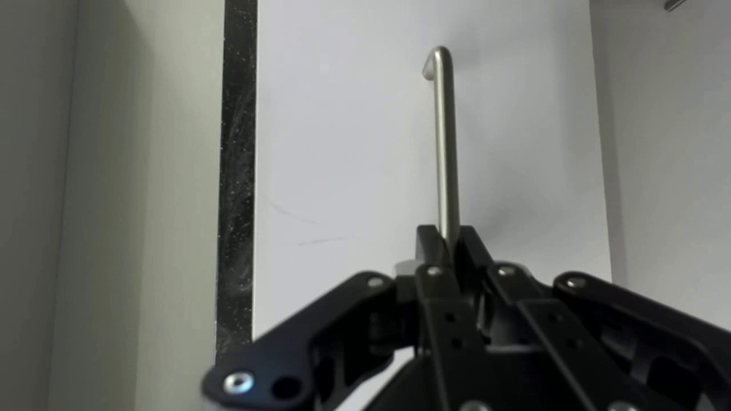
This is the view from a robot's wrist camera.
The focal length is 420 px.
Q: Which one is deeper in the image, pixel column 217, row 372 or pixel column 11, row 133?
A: pixel column 11, row 133
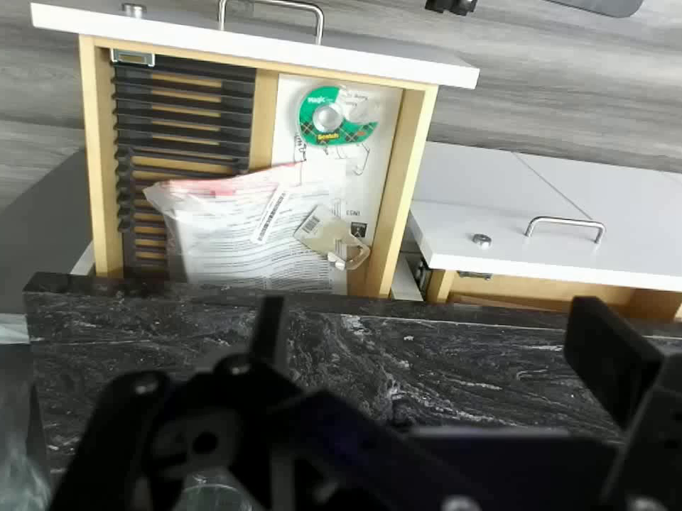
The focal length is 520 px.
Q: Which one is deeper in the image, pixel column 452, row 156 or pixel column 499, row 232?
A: pixel column 452, row 156
